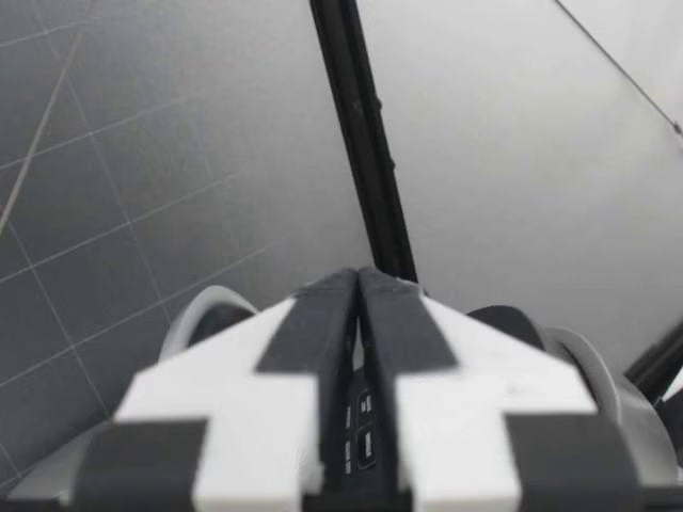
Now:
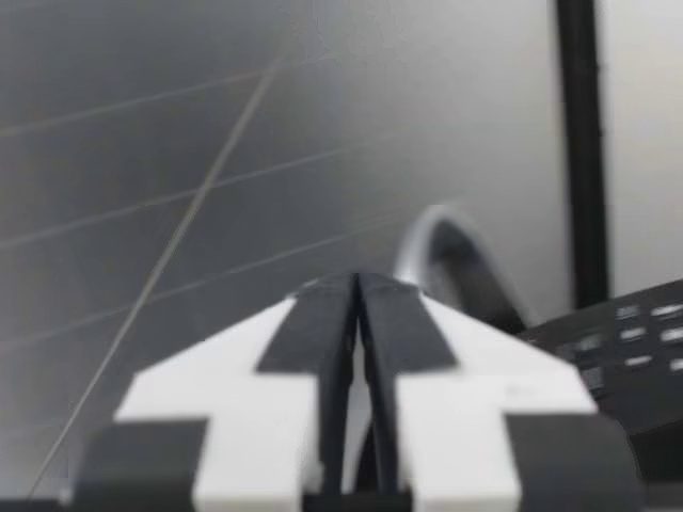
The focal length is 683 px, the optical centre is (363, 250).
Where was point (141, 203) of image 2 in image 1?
out of view
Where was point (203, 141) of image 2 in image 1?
out of view
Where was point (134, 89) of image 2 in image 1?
out of view
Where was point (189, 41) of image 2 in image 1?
out of view
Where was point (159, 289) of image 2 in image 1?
out of view
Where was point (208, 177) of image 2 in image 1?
out of view
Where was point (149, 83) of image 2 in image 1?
out of view
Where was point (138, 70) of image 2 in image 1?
out of view
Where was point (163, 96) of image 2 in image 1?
out of view
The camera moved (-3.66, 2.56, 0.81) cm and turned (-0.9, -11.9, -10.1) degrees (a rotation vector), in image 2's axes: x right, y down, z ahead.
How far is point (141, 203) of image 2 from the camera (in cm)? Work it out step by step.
In image 1: out of view, so can't triangulate
Depth: about 34.5 cm
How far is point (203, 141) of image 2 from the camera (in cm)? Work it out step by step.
In image 1: out of view, so can't triangulate
Depth: about 33.9 cm
